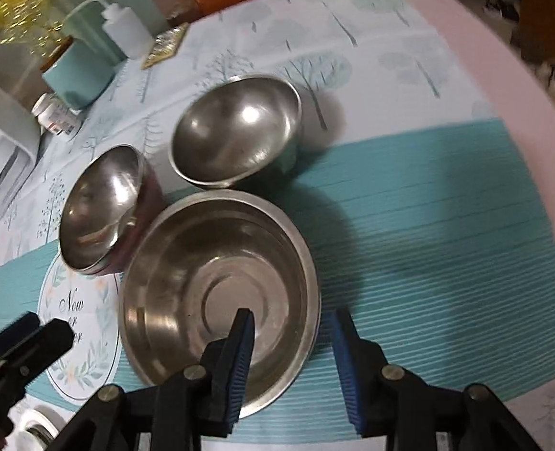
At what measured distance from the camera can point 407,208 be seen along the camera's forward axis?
205 mm

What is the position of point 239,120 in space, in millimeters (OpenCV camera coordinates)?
(-32, -89, 237)

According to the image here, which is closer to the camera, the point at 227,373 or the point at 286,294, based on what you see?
the point at 227,373

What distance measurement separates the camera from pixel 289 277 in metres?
0.198

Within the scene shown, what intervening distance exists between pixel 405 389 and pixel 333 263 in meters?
0.145

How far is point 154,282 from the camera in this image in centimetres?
21.2

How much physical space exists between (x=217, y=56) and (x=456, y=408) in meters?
0.434

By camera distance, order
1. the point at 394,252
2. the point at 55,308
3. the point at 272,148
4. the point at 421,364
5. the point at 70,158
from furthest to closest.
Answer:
the point at 70,158
the point at 55,308
the point at 272,148
the point at 394,252
the point at 421,364

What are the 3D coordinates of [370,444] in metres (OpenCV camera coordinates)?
(0.062, 0.149, 0.152)

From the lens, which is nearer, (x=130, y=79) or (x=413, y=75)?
(x=413, y=75)

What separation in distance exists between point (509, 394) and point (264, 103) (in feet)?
0.959

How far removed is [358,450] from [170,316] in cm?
17.4

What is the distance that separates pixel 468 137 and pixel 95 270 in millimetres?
332

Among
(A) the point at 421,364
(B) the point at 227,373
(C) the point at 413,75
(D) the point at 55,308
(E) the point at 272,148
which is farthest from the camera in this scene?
(D) the point at 55,308

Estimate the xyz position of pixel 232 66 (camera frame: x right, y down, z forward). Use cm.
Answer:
(-5.9, -20.2, 33.2)

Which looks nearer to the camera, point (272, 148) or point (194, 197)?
point (194, 197)

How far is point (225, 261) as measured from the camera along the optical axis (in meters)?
0.224

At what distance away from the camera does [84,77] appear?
39.6cm

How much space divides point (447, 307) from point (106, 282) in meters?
0.317

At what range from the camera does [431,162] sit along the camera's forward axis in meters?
0.212

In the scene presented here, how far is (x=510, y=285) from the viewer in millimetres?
160

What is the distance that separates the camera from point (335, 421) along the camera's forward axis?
166 millimetres

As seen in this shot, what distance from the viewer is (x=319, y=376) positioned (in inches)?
7.16
